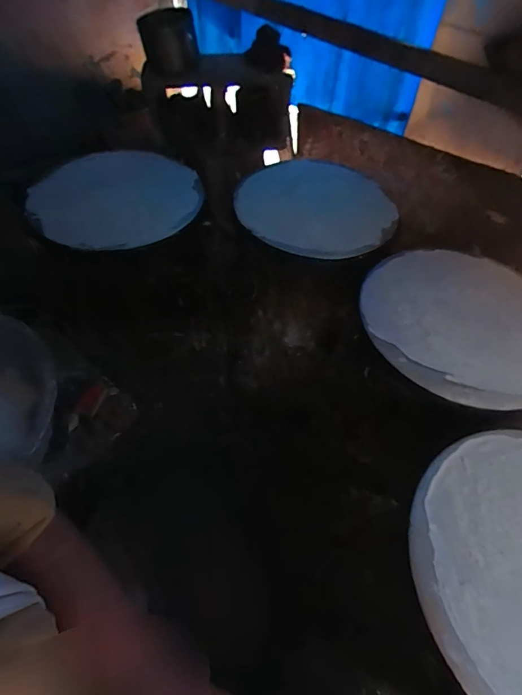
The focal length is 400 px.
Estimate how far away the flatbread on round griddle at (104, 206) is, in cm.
88.4
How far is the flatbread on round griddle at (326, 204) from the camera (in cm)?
92.1
